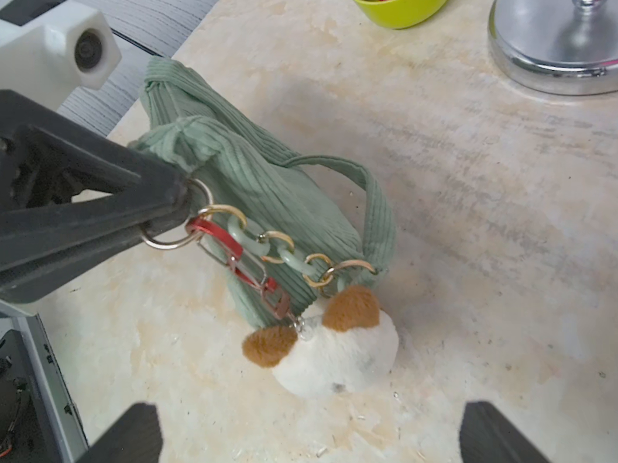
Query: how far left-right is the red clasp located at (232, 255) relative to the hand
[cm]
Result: Left 3.4 cm
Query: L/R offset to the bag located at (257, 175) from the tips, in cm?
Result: Left 2.5 cm
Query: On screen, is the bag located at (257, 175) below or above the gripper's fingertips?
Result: Above
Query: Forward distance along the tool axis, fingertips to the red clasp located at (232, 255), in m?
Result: 0.072 m
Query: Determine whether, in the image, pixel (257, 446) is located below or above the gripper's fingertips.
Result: Below
